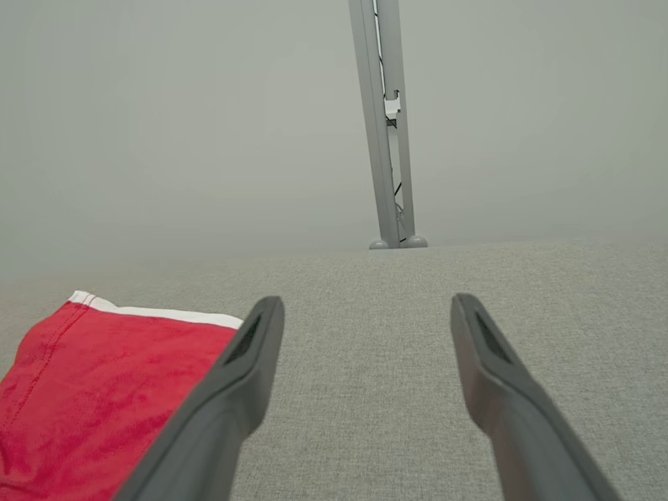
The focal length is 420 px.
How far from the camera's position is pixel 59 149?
841 mm

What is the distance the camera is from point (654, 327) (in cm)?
29.3

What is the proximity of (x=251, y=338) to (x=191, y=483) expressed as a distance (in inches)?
1.39

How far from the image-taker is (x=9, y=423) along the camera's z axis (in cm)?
26.6

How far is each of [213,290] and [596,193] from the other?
0.64m

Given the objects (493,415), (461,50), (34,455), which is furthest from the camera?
(461,50)

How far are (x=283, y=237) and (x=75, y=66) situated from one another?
46.1cm

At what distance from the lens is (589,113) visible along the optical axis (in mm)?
630

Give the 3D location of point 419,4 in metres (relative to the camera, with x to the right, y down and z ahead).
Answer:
(0.126, -0.361, 0.617)

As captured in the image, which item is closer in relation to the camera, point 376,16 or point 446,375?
point 446,375

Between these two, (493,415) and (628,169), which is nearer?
(493,415)

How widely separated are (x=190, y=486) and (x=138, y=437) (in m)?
0.23

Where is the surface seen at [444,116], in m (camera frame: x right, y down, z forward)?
(0.181, -0.219, 0.683)

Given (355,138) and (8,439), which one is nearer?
(8,439)

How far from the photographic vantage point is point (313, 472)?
0.769 ft

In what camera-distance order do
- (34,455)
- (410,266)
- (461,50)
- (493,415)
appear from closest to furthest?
(493,415) < (34,455) < (410,266) < (461,50)

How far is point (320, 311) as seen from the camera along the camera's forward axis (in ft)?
1.25

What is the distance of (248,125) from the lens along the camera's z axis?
747 mm

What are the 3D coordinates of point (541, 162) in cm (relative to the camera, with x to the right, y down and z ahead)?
(34.6, -14.8, 68.2)

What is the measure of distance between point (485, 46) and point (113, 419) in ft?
2.16

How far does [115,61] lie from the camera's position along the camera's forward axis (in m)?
0.74

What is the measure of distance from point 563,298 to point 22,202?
1042mm

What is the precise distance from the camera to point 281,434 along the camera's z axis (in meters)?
0.26
